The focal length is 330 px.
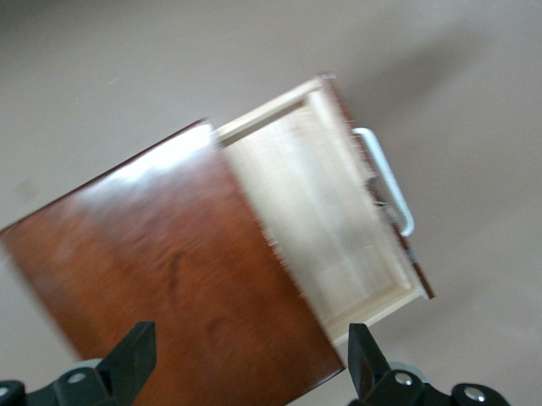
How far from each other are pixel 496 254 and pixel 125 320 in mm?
660

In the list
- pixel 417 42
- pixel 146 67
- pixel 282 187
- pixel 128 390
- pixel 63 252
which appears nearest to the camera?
pixel 128 390

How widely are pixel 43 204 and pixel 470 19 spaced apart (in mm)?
808

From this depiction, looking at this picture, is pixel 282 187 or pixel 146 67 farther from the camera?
pixel 146 67

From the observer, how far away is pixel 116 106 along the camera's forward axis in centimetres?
53.9

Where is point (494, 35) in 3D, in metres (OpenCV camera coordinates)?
(0.398, -0.310, 0.588)

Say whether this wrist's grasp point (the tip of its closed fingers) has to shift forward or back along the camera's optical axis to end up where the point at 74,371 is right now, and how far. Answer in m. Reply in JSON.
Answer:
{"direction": "back", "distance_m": 0.056}

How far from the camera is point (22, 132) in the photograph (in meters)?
0.53

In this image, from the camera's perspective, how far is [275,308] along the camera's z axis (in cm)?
38.4

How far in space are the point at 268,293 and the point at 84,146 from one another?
0.40 metres

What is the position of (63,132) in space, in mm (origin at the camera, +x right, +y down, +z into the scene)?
(-346, -122, 535)

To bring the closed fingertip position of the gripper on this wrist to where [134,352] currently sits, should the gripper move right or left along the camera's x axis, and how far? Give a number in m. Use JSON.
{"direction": "left", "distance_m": 0.045}

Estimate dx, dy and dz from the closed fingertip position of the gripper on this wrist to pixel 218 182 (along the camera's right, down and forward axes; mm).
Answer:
(-51, -89, 197)

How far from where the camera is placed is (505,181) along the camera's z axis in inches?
24.42

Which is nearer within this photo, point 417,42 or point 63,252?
point 63,252

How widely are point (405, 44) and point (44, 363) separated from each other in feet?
2.78

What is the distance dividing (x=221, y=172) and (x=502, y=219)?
1.870 feet

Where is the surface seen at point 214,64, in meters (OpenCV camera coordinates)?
(-0.099, -0.238, 0.547)

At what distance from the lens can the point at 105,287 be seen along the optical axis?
1.184 ft

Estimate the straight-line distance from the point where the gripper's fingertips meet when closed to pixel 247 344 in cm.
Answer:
24.4

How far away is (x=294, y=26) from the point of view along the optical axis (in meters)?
0.55

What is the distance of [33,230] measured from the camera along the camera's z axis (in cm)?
34.7

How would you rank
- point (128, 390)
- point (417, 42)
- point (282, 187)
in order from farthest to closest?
point (417, 42)
point (282, 187)
point (128, 390)

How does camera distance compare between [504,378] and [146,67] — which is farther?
[504,378]

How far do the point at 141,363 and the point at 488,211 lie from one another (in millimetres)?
676

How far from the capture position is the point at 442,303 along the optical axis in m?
0.63

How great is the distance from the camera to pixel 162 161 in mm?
353
